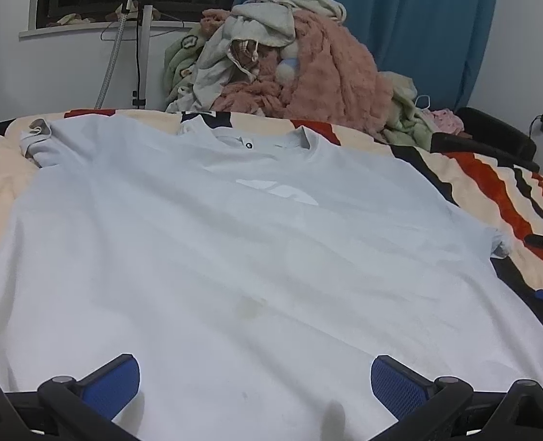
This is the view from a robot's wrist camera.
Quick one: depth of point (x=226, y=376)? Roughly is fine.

About 20 centimeters.

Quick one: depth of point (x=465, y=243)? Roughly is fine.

About 43 centimeters.

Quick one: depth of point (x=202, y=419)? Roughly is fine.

About 17 centimeters.

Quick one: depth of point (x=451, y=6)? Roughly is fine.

About 163 centimeters.

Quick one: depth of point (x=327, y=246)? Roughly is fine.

About 32 centimeters.

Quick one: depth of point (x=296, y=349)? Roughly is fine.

About 22 centimeters.

